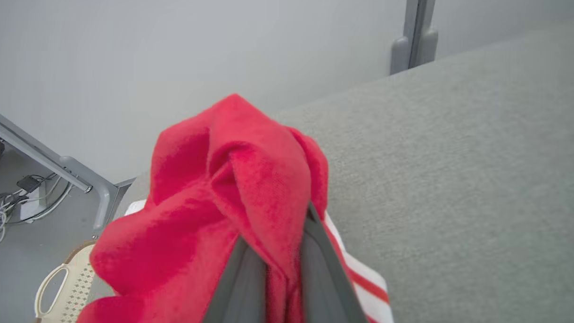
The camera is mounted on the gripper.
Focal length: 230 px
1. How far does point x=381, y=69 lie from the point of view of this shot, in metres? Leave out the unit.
0.59
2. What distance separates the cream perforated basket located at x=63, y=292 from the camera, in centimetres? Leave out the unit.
51
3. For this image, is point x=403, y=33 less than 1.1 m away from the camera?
Yes.
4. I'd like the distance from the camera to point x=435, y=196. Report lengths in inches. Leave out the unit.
7
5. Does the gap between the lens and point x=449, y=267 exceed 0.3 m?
No.
